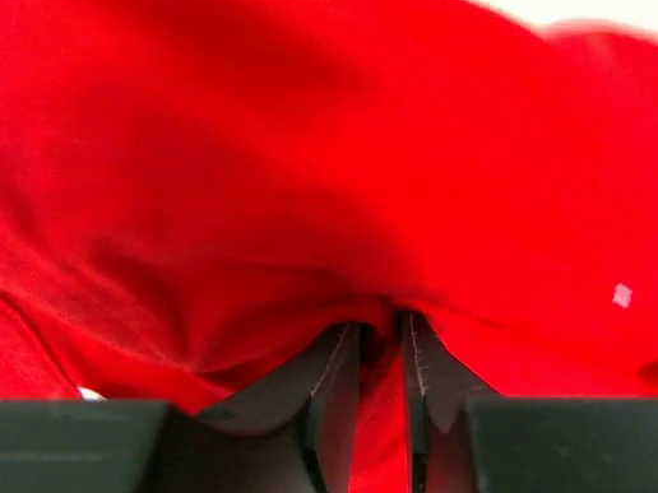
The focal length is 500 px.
Prompt: Current distance from fingertips to the red t-shirt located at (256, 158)?
Response: Around 5.9 cm.

